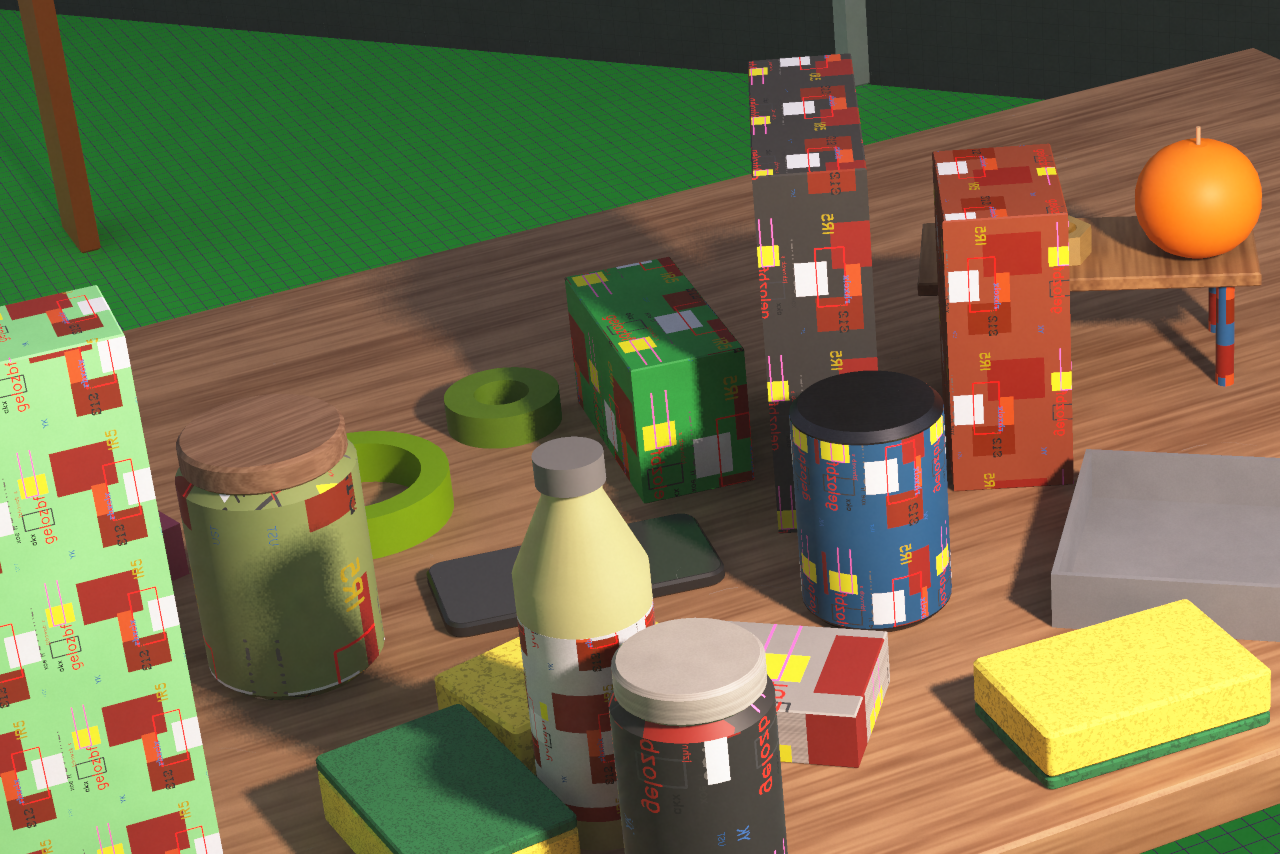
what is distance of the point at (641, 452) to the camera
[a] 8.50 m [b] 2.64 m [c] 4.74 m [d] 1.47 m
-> [d] 1.47 m
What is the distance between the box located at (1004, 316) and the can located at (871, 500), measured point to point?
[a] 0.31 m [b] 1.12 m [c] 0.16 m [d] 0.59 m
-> [c] 0.16 m
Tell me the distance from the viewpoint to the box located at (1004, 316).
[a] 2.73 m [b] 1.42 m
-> [b] 1.42 m
